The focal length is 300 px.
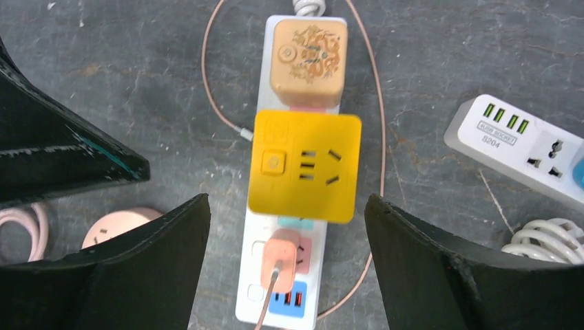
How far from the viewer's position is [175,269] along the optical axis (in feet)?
0.339

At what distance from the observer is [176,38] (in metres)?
0.333

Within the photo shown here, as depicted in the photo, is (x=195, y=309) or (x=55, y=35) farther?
(x=55, y=35)

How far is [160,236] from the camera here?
0.303 ft

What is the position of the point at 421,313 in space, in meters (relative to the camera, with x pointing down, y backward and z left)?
(0.043, -0.085, -0.038)

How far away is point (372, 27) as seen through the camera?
30.5cm

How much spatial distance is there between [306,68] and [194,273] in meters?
0.163

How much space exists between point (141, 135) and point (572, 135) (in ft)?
1.371

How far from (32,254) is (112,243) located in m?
0.347

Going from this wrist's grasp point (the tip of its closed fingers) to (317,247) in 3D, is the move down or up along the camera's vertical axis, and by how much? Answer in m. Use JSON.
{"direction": "down", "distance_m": 0.060}

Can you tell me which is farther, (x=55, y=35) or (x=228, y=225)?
(x=55, y=35)

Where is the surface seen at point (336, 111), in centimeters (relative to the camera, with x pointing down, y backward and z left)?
(-5.1, -27.5, -4.2)

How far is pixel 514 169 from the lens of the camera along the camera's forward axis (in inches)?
10.19

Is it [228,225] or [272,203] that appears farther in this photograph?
[228,225]

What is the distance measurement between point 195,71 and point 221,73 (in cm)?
3.1

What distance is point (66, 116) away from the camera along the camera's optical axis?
14.7 centimetres

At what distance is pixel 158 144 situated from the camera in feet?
1.093

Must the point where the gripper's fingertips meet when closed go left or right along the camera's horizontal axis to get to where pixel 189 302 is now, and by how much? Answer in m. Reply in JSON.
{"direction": "left", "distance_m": 0.039}

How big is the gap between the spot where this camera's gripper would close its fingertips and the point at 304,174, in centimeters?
1.9

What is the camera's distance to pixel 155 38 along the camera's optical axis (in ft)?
1.103

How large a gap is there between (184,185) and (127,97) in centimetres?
12.3

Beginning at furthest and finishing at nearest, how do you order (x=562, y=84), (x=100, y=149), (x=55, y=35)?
(x=55, y=35)
(x=562, y=84)
(x=100, y=149)

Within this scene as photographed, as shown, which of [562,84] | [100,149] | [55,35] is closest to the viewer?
[100,149]

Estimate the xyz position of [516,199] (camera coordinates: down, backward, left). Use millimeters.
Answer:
(32, -284, -218)

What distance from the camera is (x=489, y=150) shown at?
260 millimetres

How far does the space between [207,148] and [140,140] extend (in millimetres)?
81

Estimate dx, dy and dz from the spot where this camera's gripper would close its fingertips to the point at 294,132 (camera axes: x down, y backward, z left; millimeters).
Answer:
(-35, -12, -4)
